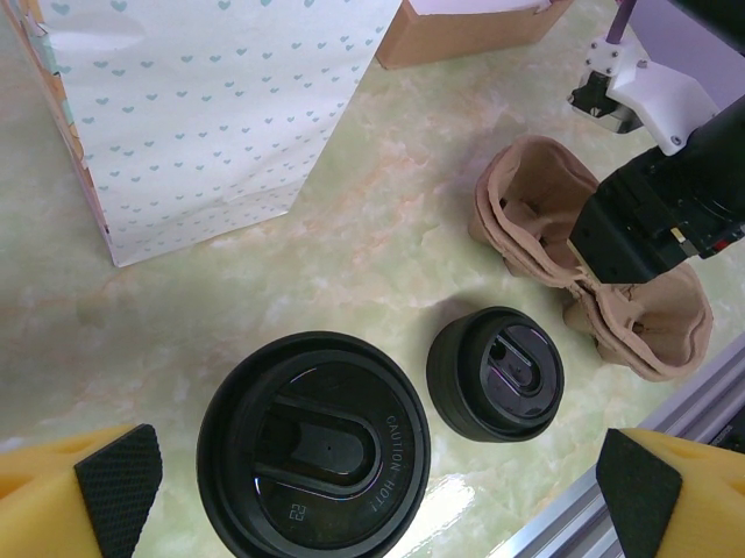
1. If the image were flipped so that left becomes right, which side of the carrier at (547,222) would the takeout coffee at (312,448) be on, right or left?
Right
2. Imagine showing someone this image flipped left-to-right; which object would they see farther left, the carrier at (547,222) or the takeout coffee at (312,448)?
The carrier
3. If this photo were flipped upside down, would the carrier at (547,222) appear below the takeout coffee at (312,448)?
Yes
